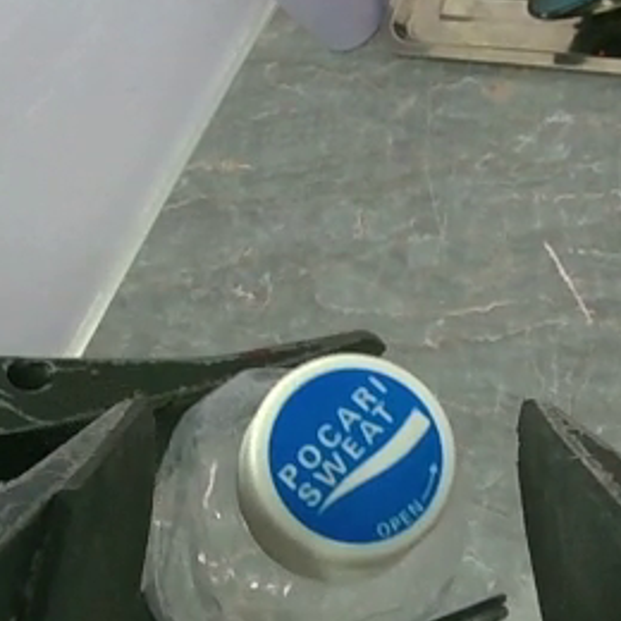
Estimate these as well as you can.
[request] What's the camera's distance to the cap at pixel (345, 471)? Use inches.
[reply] 5in
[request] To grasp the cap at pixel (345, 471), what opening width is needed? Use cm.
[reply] 3cm
